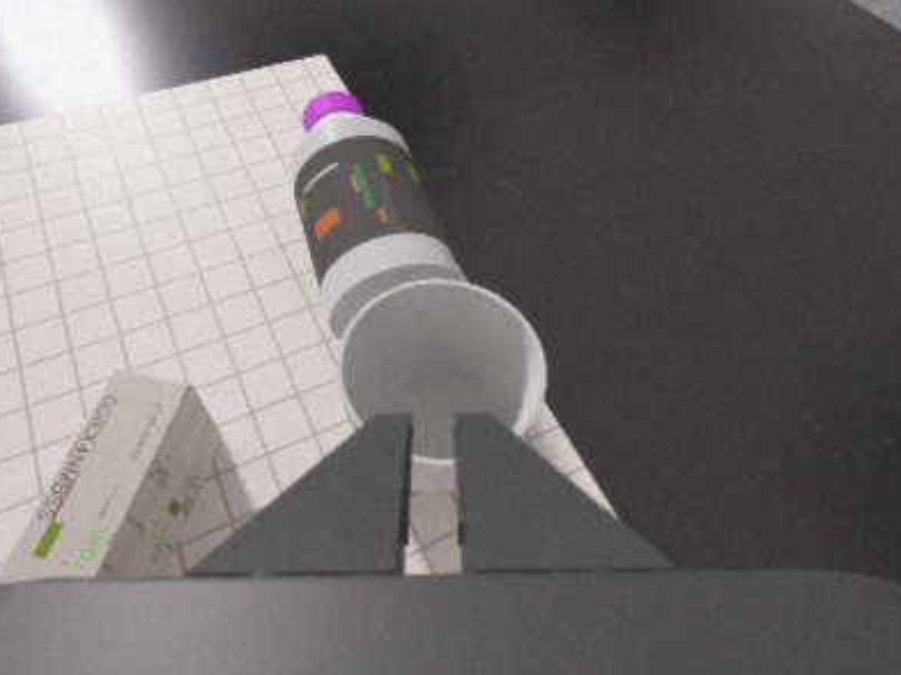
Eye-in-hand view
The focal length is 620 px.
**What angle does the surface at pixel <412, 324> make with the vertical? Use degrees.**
9 degrees

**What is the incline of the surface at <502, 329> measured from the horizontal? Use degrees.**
84 degrees

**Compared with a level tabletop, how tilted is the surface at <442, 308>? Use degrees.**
83 degrees

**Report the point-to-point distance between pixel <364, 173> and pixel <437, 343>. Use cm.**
7.5 centimetres

